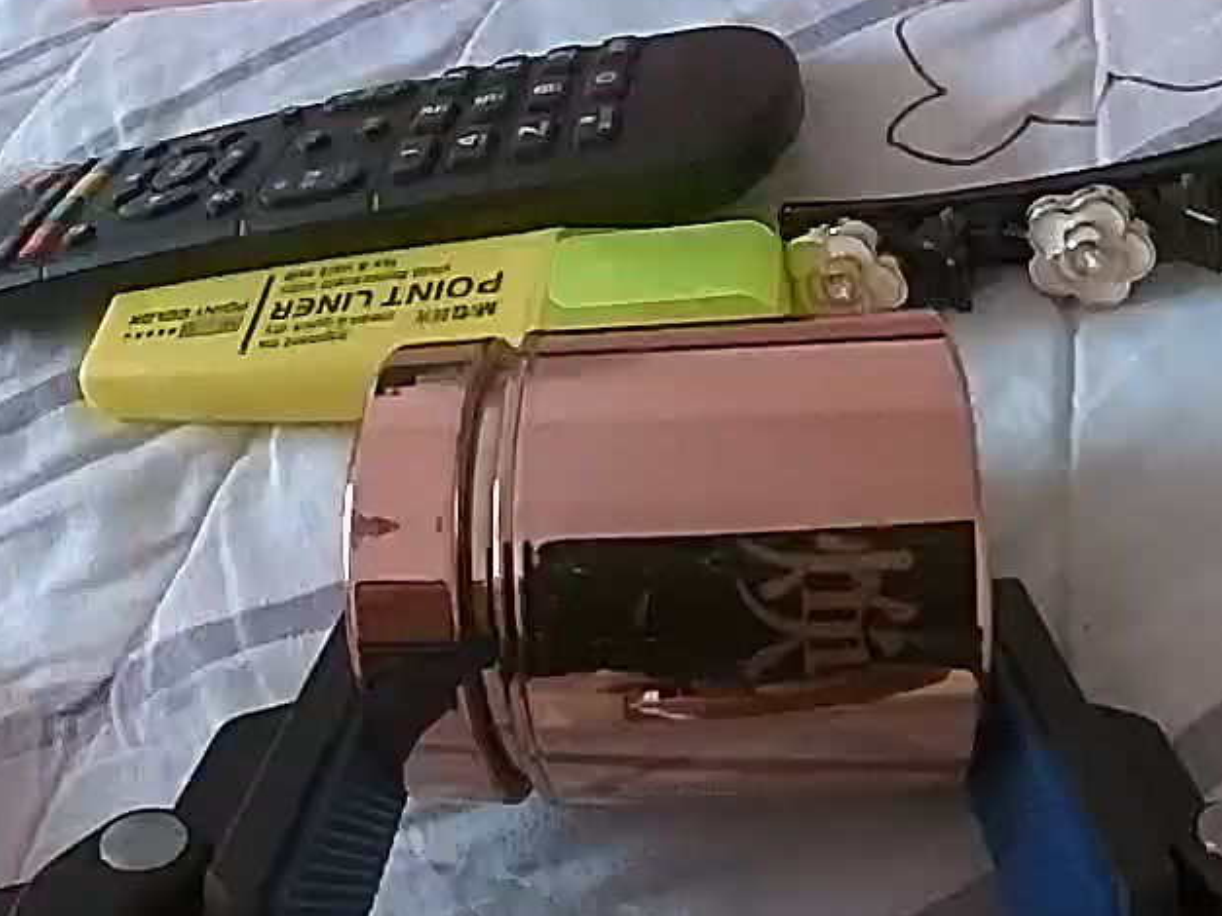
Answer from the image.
Sweeping upward from the bottom border of the picture, would the rose-gold metal canister be reached before the black remote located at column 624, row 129?
=> yes
Would a line sliding down from the top of the photo reach the rose-gold metal canister before the black remote?
=> no
With only the camera's flash lighting them and equally reflective surfaces, which should I tell someone will look brighter, the rose-gold metal canister or the black remote?
=> the rose-gold metal canister
